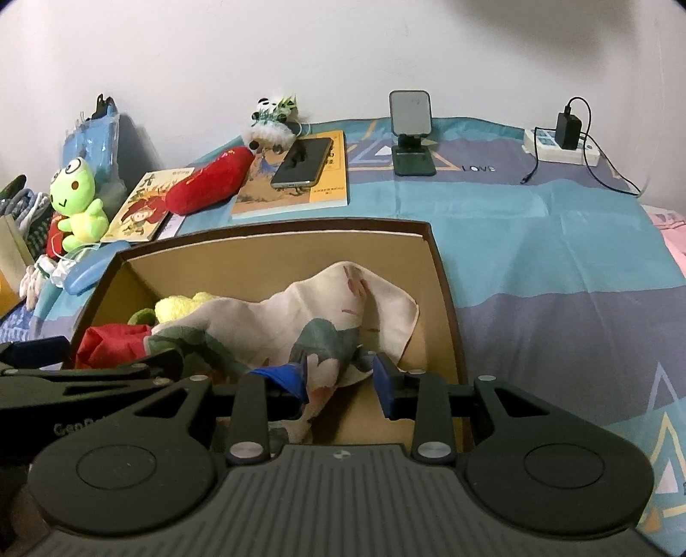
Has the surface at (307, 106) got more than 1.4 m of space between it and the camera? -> No.
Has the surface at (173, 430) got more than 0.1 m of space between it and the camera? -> No.
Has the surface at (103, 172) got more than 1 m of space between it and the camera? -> No.
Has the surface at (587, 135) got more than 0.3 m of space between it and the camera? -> Yes.
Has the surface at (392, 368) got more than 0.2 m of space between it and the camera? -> No.
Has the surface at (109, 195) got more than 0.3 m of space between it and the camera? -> Yes.
